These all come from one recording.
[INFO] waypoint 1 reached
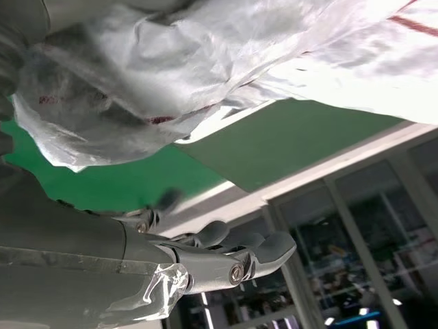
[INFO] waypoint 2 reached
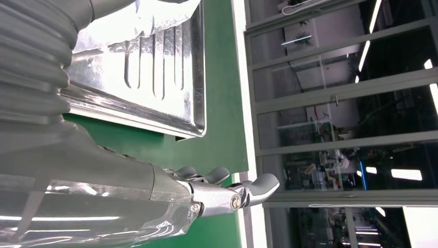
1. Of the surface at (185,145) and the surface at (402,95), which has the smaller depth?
The surface at (185,145)
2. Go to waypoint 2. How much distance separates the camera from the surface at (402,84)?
2.34 m
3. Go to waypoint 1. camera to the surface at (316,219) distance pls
2.79 m
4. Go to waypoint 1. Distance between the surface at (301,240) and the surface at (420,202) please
1.02 m
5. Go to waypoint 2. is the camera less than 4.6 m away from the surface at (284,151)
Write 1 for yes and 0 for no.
1
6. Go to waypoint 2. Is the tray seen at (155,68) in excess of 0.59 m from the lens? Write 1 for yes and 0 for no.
0
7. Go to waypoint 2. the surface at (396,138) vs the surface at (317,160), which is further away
The surface at (317,160)
